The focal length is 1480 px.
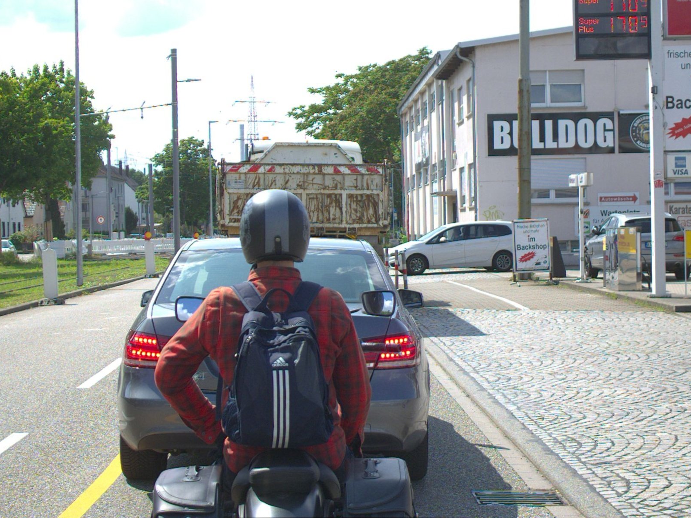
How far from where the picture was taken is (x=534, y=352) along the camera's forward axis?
56.8ft

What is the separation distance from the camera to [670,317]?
22.3m

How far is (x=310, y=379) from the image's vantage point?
4670 millimetres

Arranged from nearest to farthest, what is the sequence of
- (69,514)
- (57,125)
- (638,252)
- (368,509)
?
(368,509) → (69,514) → (638,252) → (57,125)

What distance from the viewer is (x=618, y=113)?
162 ft

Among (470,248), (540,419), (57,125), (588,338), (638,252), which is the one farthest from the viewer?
(57,125)

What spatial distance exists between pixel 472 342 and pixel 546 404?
6512mm

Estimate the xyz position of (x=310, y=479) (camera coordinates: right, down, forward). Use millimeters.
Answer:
(-112, 702, 4735)

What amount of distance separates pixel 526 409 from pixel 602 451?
2.48 m

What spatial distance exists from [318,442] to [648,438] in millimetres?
6295

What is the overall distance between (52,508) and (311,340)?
3958mm

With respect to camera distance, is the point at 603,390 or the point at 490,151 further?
the point at 490,151

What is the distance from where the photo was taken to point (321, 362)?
462cm

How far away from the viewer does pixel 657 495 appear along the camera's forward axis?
8.25 metres

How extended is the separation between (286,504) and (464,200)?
182 ft

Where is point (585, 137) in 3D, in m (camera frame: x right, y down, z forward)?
(8.05, -4.06, 49.59)

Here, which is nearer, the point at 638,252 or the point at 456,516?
the point at 456,516

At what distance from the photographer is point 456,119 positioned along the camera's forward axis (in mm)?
59475

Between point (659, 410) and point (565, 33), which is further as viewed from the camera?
point (565, 33)

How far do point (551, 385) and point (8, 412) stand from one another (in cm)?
504

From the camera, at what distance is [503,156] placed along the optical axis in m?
49.6

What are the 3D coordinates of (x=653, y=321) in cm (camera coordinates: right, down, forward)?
(449, 91, 2161)

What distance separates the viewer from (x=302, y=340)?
4.72 m
